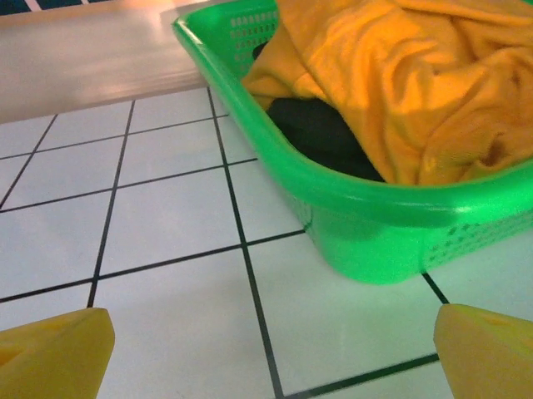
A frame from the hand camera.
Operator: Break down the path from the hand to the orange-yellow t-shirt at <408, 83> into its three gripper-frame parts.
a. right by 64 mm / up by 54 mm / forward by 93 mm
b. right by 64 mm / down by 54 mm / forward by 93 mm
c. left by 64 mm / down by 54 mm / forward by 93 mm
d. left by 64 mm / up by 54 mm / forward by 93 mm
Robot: a
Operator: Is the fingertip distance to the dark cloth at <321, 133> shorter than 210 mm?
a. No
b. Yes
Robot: b
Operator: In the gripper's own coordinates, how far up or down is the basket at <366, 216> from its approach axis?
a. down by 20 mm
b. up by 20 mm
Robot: b
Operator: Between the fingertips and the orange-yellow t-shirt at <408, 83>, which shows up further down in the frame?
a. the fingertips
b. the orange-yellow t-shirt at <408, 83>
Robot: a
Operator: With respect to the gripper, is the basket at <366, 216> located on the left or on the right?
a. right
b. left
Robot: a
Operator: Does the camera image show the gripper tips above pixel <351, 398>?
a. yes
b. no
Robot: a
